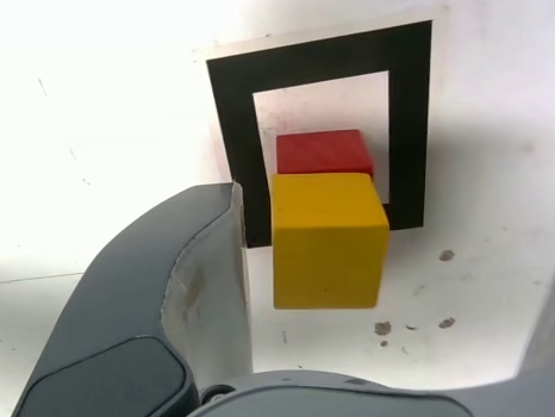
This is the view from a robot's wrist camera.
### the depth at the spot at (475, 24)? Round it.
21 centimeters

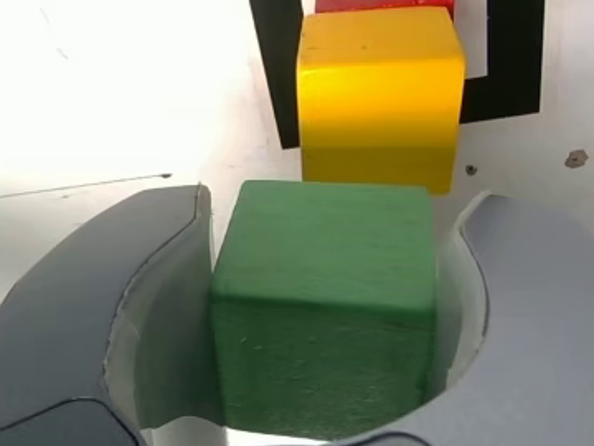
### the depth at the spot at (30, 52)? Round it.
25 centimeters

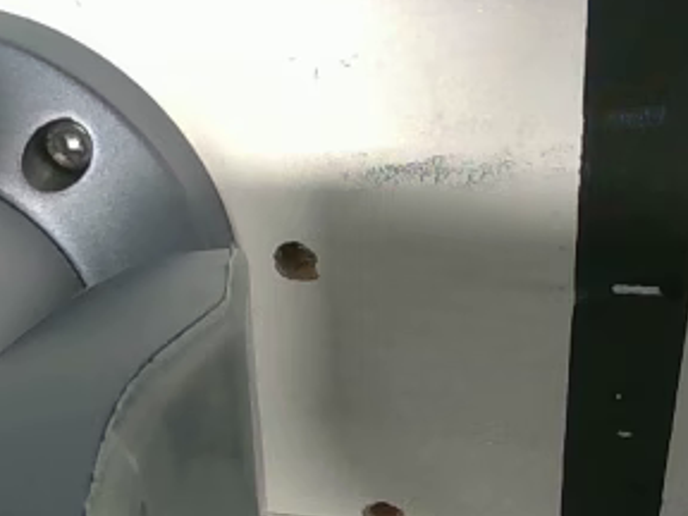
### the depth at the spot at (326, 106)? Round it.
17 centimeters

